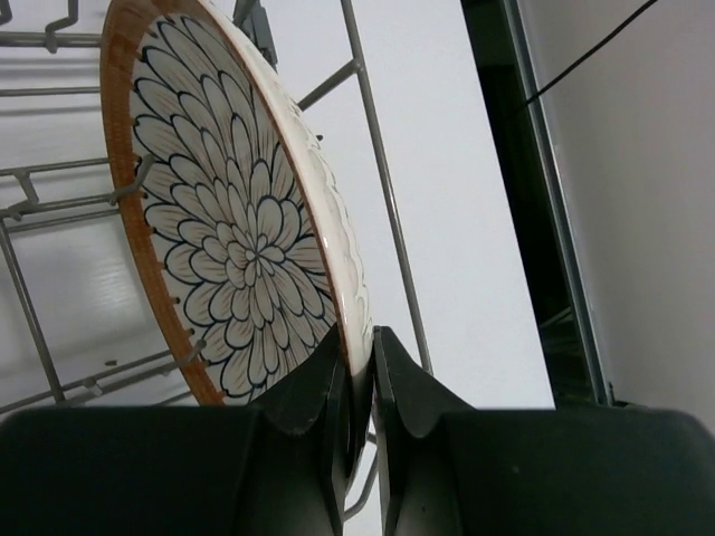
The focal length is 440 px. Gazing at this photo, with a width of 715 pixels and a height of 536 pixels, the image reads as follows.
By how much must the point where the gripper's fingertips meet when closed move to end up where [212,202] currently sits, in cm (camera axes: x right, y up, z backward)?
(-6.9, 5.5, -5.6)

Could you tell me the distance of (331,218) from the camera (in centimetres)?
11.0

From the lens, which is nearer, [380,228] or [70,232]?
[70,232]

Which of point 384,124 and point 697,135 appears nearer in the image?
point 384,124

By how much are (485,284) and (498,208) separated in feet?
0.28

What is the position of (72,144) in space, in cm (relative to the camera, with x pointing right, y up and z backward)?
(-17.3, 7.6, -25.5)

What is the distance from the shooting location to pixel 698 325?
0.55m

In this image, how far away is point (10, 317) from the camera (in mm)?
238

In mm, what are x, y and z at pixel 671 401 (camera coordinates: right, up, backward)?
(427, -179, -606)

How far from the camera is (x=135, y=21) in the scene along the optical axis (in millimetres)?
170

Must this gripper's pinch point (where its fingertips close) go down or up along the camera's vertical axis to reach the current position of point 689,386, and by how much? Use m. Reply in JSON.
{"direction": "down", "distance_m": 0.131}

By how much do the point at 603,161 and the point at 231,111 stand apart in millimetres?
569

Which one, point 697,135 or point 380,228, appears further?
point 697,135

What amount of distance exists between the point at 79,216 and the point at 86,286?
4.2 cm

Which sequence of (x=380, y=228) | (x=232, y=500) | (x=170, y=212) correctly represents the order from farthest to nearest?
(x=380, y=228), (x=170, y=212), (x=232, y=500)

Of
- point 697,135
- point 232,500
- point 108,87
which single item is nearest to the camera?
point 232,500

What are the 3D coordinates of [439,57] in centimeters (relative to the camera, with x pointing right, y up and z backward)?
(7.4, 21.7, -44.0)

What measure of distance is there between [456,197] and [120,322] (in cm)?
31.8

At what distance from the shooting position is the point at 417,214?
414mm

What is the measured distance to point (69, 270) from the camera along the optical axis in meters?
0.25

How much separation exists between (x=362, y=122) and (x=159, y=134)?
21.5 cm

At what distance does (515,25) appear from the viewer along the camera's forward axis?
24.09 inches

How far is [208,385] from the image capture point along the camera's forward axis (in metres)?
0.23

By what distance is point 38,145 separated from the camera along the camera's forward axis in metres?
0.25

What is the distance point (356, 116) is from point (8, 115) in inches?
9.49

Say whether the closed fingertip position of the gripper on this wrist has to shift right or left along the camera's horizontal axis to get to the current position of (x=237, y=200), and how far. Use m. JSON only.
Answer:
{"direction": "left", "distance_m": 0.053}

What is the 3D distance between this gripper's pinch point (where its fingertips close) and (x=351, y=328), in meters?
0.04
